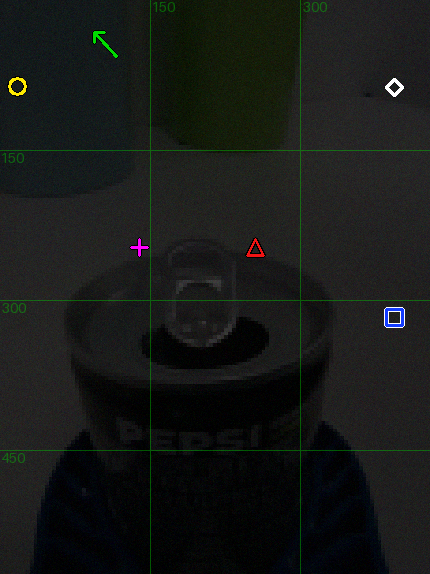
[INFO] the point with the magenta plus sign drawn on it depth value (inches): 12
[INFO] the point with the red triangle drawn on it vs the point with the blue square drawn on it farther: point with the red triangle drawn on it
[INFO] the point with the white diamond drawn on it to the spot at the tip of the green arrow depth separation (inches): 22
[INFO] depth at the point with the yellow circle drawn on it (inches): 12
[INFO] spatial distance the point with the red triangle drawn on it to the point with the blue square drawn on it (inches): 4
